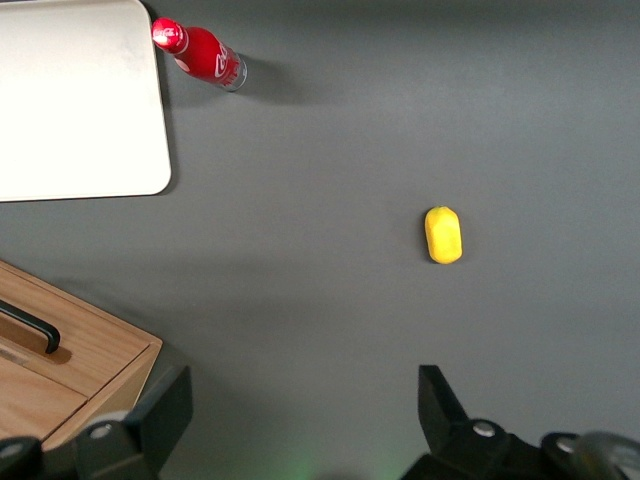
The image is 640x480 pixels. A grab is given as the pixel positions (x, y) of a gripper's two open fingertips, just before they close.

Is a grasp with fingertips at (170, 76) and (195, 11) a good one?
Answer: Yes

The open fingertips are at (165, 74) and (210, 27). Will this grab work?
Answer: Yes

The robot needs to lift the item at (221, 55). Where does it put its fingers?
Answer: [[173, 69], [197, 23]]

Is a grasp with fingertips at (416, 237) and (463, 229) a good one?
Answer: Yes

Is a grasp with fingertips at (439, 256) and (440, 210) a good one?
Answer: No

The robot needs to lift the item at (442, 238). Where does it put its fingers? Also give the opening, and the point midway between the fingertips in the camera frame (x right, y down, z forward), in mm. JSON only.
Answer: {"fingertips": [[417, 236], [462, 230]], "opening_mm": 63, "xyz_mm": [164, -10, 548]}

